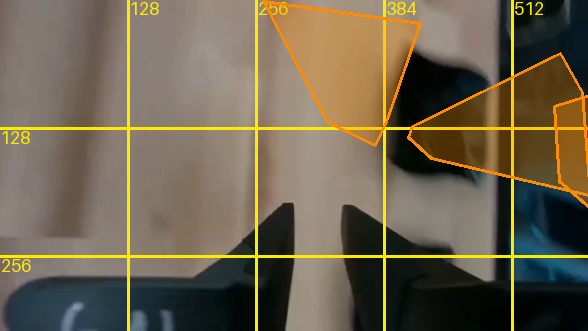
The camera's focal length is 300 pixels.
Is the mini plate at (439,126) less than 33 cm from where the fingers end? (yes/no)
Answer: yes
